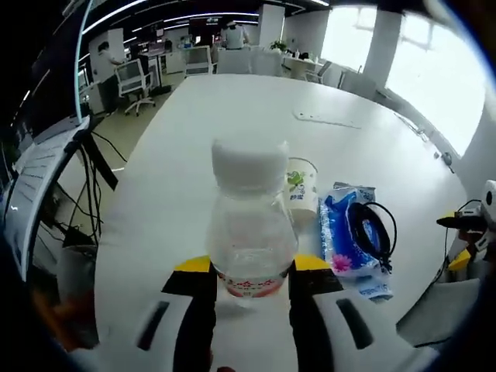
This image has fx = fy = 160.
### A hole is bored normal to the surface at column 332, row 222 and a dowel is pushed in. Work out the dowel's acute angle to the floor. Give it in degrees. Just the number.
85

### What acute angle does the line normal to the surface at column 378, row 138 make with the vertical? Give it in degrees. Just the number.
0

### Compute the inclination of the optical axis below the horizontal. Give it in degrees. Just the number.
50

